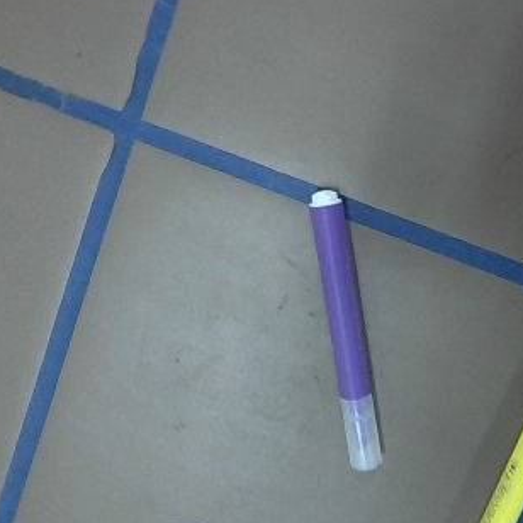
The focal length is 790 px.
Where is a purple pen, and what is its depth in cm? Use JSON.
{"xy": [328, 213], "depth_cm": 36.1}
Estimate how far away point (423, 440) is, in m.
0.39
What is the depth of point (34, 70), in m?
0.36
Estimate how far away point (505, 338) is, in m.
0.38
